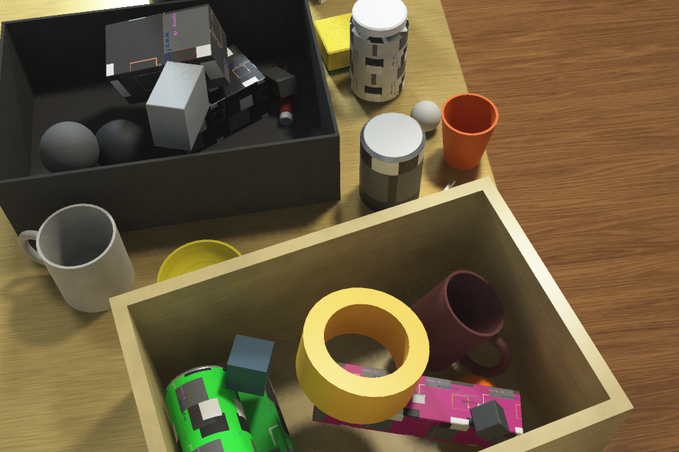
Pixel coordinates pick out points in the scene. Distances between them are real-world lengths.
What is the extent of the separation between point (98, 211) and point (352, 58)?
0.380 m

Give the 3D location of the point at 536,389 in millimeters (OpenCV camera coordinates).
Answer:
(199, 165, 831)

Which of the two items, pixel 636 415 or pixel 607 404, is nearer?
pixel 607 404

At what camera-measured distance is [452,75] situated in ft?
3.707

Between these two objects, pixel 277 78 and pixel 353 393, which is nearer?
pixel 353 393

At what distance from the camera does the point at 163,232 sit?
98.4cm

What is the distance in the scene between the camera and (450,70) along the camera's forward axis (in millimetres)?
1135

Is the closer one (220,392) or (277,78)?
(220,392)

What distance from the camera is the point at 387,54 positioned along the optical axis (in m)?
1.025

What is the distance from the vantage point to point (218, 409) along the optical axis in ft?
2.421

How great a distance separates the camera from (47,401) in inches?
33.97

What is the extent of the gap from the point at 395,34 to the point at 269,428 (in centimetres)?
50.4

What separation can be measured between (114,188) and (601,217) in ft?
4.379

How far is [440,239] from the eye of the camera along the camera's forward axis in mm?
850

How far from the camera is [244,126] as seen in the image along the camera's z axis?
107.1 cm

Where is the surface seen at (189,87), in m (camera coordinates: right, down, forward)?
(-0.167, -0.155, 0.917)

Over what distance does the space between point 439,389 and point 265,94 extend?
47.5 cm
